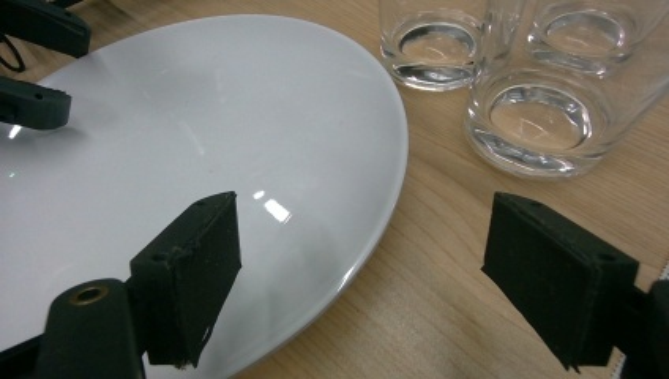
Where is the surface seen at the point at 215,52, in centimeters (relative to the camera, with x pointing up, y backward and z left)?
(8.4, -20.8, 7.2)

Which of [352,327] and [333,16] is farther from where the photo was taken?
[333,16]

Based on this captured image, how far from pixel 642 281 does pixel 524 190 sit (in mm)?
50

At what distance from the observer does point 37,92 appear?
15.6cm

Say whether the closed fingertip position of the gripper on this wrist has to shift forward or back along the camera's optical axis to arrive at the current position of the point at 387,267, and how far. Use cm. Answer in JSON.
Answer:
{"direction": "forward", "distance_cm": 2.1}

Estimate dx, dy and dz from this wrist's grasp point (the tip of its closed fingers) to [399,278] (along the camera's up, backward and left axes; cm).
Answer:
(-2.6, -1.8, -1.7)

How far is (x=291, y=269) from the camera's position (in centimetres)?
12.2

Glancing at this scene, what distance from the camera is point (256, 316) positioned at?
110 mm

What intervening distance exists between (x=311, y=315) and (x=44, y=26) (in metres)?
0.208

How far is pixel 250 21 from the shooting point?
201mm

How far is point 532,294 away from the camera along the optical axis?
0.256ft

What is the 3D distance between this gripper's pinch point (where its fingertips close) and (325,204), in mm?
28

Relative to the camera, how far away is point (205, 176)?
0.161 m

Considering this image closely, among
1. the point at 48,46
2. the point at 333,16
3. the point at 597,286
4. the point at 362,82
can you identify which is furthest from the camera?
the point at 333,16

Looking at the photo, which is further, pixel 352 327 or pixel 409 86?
pixel 409 86

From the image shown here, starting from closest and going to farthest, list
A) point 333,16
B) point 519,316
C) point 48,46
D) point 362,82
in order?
1. point 519,316
2. point 362,82
3. point 48,46
4. point 333,16

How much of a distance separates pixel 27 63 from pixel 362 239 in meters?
0.298

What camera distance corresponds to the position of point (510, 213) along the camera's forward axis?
0.275 feet

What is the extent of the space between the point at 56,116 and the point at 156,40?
0.073 m

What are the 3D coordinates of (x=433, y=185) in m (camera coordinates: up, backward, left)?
(0.002, -0.153, -0.045)

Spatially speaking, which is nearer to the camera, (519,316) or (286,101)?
(519,316)

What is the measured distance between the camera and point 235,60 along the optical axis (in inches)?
8.05

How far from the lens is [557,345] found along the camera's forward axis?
0.233ft

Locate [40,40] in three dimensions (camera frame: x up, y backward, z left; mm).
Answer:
(82, -186, 160)

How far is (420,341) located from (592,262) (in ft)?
0.227

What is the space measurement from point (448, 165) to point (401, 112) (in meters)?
0.036

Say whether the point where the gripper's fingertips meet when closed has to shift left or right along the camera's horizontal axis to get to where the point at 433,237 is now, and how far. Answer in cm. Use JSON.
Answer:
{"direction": "right", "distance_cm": 3.2}
